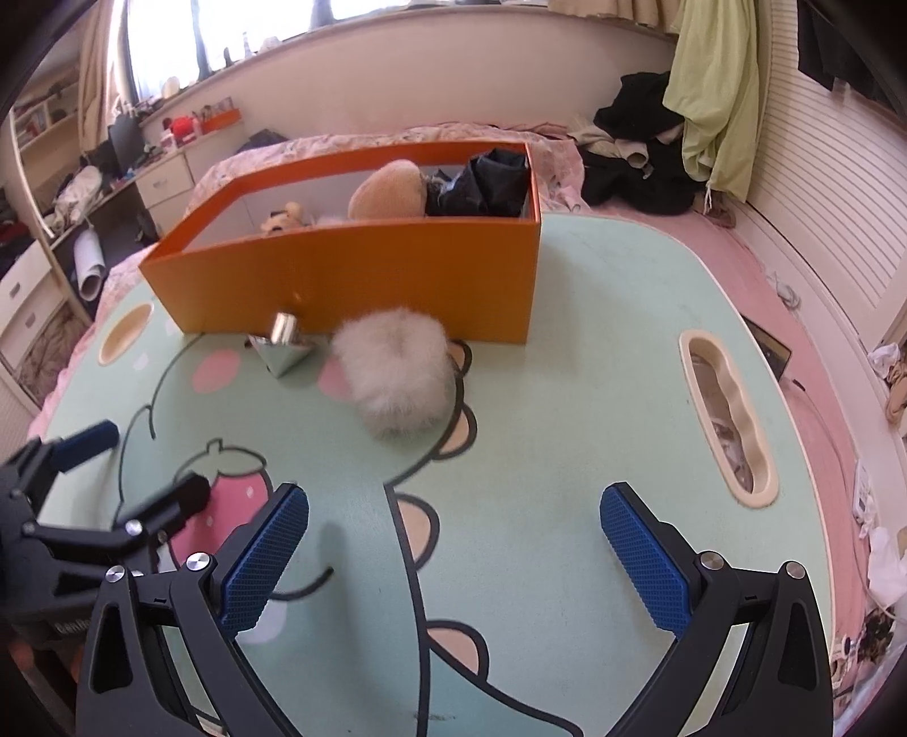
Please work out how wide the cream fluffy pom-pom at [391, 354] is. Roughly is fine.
43 mm
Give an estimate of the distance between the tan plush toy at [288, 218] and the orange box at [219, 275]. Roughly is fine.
101 mm
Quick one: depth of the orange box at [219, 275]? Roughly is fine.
165 mm
